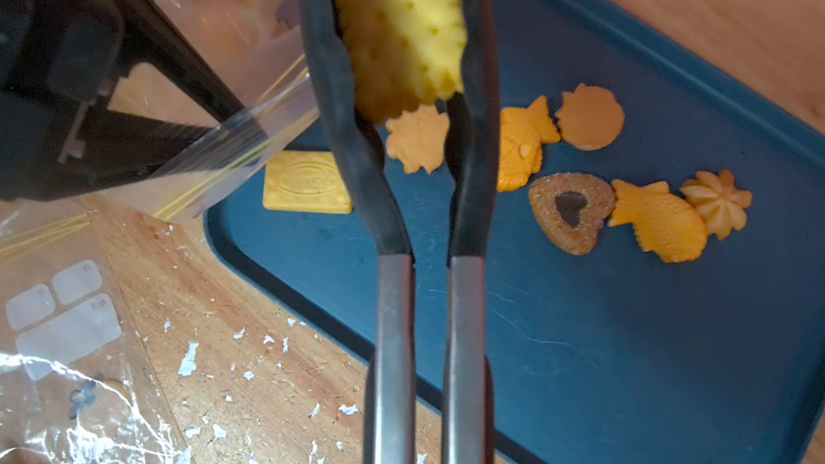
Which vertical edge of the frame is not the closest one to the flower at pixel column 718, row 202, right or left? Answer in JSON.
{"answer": "left"}

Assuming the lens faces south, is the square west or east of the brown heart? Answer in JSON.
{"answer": "east"}

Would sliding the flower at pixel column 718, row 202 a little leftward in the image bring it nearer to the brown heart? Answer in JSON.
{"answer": "yes"}

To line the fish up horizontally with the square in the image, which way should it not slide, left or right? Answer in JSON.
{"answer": "right"}

